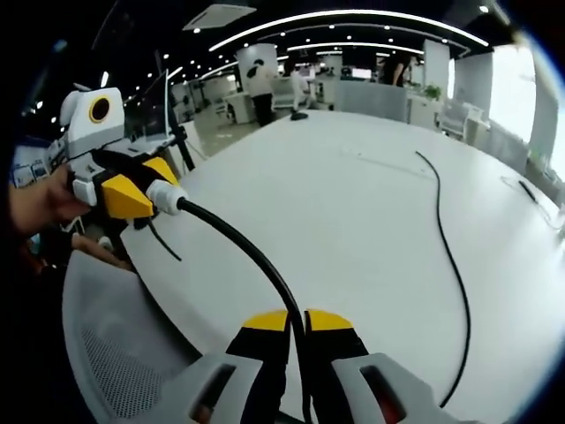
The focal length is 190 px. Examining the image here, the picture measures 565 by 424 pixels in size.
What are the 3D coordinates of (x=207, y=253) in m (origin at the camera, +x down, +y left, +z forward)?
(0.060, 0.152, 0.311)

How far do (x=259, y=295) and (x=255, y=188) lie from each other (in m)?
0.270

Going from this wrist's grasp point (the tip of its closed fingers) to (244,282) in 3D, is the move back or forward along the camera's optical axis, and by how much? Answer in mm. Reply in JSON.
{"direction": "forward", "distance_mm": 138}

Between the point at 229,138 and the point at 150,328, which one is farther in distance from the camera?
the point at 229,138

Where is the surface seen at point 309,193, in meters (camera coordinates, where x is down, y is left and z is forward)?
(-0.058, -0.040, 0.403)

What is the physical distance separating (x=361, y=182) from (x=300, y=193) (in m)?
0.148

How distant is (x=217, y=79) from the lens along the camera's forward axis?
13.483 feet

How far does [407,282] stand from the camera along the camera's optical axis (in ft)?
0.738

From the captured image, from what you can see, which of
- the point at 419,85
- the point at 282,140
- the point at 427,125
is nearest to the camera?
the point at 282,140

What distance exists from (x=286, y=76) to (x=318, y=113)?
2.200 meters

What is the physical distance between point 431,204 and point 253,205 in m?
0.398

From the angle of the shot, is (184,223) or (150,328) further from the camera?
(184,223)

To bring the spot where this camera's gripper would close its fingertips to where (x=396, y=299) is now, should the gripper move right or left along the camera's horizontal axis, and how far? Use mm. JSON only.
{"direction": "right", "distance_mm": 141}

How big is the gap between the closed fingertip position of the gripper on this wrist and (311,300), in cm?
11.8

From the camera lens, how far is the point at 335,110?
1006 mm

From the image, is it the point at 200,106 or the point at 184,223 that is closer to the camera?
the point at 184,223

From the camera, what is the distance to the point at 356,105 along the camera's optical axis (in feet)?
3.031

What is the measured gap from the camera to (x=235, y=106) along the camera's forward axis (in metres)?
3.461

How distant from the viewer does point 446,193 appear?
35.3 cm

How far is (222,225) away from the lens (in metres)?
0.103

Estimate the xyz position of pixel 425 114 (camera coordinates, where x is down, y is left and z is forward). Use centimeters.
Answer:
(-173.3, -220.2, 210.8)

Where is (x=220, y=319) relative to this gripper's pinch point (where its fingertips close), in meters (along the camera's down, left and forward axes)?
(0.077, 0.103, 0.096)

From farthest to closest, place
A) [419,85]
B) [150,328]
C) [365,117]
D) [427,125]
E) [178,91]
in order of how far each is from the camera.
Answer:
[178,91] > [419,85] > [427,125] > [365,117] > [150,328]

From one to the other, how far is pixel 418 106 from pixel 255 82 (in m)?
2.801

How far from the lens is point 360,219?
12.91 inches

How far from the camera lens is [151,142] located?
535 millimetres

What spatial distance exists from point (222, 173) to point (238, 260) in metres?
0.335
